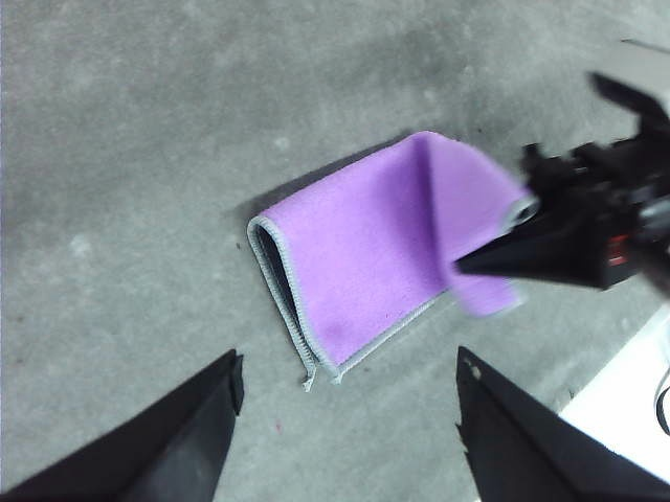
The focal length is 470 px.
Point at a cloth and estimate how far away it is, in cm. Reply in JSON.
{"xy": [357, 251], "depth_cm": 30.9}
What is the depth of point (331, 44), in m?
0.319
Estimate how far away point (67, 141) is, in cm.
24.1
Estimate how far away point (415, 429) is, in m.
0.344
